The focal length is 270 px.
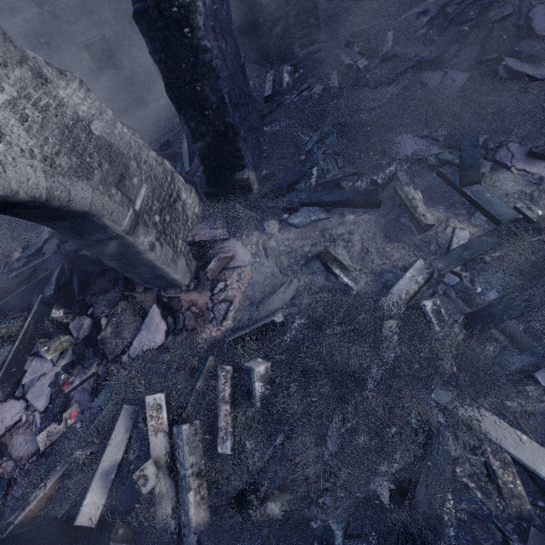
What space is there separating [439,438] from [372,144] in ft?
13.7

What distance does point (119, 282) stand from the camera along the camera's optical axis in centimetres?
434

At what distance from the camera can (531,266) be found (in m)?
3.01

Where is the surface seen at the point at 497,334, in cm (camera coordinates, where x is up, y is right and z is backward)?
(-64, 234, -283)

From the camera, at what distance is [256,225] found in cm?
473

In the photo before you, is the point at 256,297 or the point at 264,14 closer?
the point at 256,297

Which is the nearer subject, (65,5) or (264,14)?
(65,5)

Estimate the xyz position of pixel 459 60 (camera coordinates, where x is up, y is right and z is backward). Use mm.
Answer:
(3615, 3180, -4637)

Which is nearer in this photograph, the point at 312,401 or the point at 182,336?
the point at 312,401

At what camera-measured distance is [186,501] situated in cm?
266

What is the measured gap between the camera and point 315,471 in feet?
8.68

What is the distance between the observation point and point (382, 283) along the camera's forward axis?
3576 mm

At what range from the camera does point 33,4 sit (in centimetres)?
646

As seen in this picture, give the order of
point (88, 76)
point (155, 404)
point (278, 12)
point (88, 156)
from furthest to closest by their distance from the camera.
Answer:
point (88, 76) > point (278, 12) > point (155, 404) > point (88, 156)

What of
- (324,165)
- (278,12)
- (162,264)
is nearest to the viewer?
(162,264)

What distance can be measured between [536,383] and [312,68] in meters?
6.88

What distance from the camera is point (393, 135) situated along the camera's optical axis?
452 centimetres

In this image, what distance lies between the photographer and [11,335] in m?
4.69

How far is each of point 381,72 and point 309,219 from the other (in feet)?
11.2

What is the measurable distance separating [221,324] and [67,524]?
2541 millimetres

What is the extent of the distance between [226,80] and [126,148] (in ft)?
5.56

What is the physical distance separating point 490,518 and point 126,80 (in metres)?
9.20

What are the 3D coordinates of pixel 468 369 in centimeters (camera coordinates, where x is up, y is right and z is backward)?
(-97, 196, -272)
